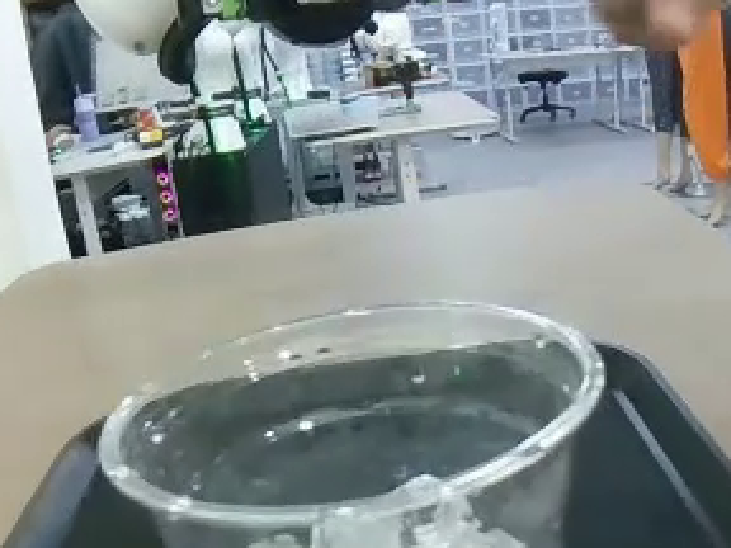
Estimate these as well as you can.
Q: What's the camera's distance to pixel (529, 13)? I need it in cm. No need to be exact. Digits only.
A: 628
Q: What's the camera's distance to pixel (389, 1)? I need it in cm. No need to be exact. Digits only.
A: 47
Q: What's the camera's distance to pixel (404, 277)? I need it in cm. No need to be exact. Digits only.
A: 62
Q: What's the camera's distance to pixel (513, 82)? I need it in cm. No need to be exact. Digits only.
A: 637
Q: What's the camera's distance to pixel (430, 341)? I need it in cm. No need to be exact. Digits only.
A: 20
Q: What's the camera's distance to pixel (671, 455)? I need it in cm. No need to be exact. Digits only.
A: 33
